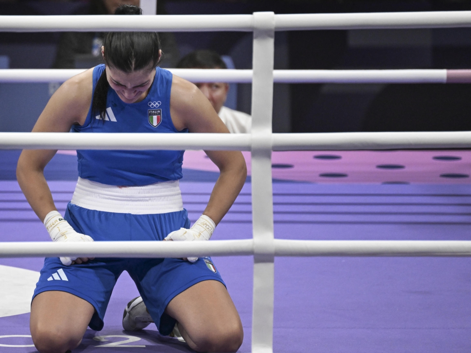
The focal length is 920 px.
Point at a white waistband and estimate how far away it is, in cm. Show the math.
Location: (129, 197)
Edges: (73, 195), (181, 200)
Size in pixels = sqrt((181 - 73)**2 + (200 - 195)**2) = 108 px
Real size ~ 28.5 cm
Distance = focal length * real size / size in pixels = 920 * 28.5 / 108 = 242.8 cm
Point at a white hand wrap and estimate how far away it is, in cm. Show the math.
Location: (63, 233)
Edges: (48, 212), (78, 257)
Size in pixels = sqrt((78 - 48)**2 + (257 - 212)**2) = 54 px
Real size ~ 13.0 cm
Distance = focal length * real size / size in pixels = 920 * 13.0 / 54 = 221.5 cm
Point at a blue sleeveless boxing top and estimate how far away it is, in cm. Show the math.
Location: (132, 123)
Edges: (113, 184), (160, 68)
Size in pixels = sqrt((160 - 113)**2 + (184 - 68)**2) = 125 px
Real size ~ 32.2 cm
Distance = focal length * real size / size in pixels = 920 * 32.2 / 125 = 237.0 cm
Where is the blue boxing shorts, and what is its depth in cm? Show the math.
Location: (140, 270)
Edges: (44, 259), (217, 270)
Size in pixels = sqrt((217 - 44)**2 + (270 - 259)**2) = 173 px
Real size ~ 43.8 cm
Distance = focal length * real size / size in pixels = 920 * 43.8 / 173 = 232.9 cm
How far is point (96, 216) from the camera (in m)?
2.37
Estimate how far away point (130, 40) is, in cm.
216.4
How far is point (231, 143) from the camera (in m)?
1.89
